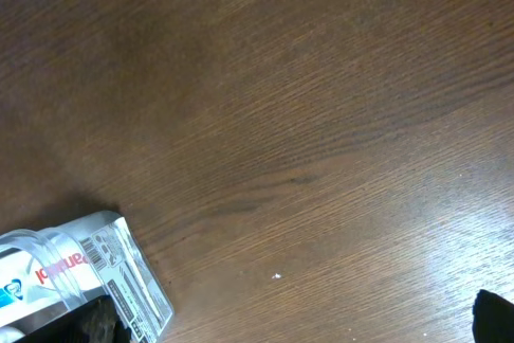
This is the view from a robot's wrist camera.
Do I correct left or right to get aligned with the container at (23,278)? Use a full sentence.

To center on the container at (23,278), the arm must translate left.

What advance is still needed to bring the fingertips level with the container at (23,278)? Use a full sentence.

In the pointing direction, the distance still to close between the jaws and the container at (23,278) is 0.136 m.

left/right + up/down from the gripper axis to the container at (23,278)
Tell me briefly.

Shift 0.200 m left and 0.100 m down.

